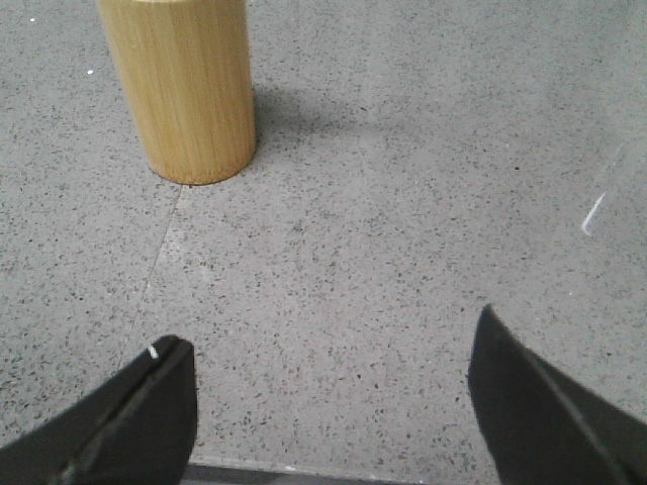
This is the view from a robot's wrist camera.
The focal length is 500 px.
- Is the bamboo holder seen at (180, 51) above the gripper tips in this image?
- Yes
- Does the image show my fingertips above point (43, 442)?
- Yes
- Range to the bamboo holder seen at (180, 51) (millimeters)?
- 267 millimetres
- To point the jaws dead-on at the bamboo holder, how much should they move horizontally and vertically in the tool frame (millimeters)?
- Left by 79 millimetres / up by 67 millimetres
